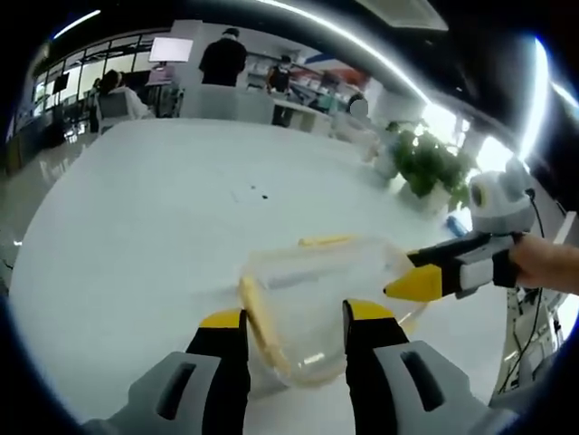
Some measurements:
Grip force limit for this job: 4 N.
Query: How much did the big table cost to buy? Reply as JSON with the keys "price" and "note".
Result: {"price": null, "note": "The photo can't show what the table cost."}
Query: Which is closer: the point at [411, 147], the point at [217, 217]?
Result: The closer one is the point at [217, 217].
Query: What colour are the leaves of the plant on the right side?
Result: The leaves are green.
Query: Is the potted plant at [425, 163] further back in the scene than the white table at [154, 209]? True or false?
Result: True.
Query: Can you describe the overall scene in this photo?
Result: A gripper with yellow-tipped fingers is at a large white table, with a clear container that has yellow edges in front of it. A hand on the right holds another yellow-tipped gripper, and a leafy plant stands near the table's edge. Several people and bright strip lights can be seen in the office-like room behind.
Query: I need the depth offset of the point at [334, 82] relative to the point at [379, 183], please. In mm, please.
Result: Depth difference is 2659mm.
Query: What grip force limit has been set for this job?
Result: The grip force limit is 4 N.
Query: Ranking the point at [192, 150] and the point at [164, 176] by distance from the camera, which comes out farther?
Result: The point at [192, 150] sits farther back.
